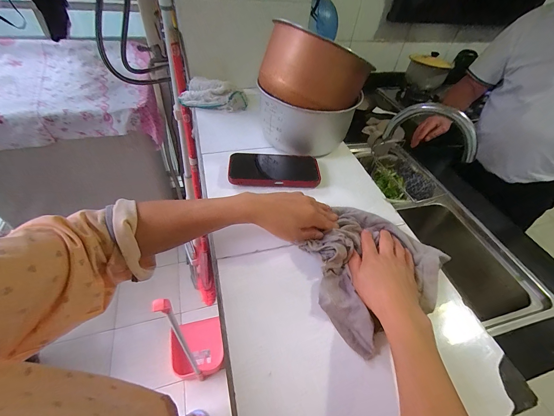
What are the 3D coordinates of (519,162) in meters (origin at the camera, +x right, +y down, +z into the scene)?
(0.833, -0.156, 0.902)

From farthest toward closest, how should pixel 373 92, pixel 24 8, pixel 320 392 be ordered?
pixel 373 92 > pixel 24 8 > pixel 320 392

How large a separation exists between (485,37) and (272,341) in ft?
6.582

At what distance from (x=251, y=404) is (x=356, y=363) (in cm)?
11.9

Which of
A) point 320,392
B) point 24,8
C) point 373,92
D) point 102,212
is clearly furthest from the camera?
point 373,92

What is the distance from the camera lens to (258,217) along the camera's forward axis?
33.9 cm

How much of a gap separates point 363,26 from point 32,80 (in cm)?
145.6

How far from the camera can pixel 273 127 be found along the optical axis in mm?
510

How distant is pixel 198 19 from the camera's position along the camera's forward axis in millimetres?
740

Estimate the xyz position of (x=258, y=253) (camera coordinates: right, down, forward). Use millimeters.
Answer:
(-27, 66, 378)

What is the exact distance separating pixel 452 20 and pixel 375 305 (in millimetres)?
1807

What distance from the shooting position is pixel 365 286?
313mm

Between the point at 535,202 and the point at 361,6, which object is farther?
the point at 361,6

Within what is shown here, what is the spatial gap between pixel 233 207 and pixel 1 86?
1209 mm

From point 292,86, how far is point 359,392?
0.426 meters

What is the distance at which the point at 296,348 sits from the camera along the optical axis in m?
0.295

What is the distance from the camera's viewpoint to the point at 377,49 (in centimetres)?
144.7

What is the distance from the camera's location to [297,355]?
11.45 inches

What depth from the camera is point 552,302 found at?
64.4 centimetres

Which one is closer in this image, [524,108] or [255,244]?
[255,244]

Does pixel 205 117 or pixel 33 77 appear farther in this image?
pixel 33 77

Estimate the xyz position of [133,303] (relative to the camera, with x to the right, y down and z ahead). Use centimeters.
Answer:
(-70.3, 46.9, 128.4)

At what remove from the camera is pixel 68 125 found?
922 millimetres
